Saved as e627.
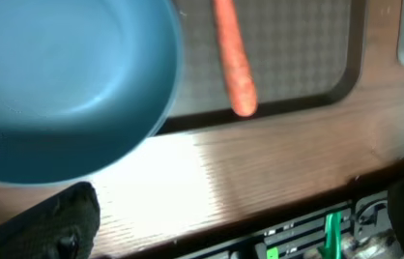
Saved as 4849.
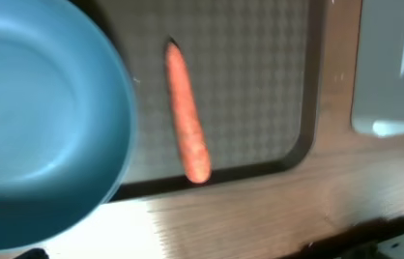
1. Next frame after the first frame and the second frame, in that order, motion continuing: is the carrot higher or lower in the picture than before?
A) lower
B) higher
A
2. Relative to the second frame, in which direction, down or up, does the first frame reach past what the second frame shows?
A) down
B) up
A
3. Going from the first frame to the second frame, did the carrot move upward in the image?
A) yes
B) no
B
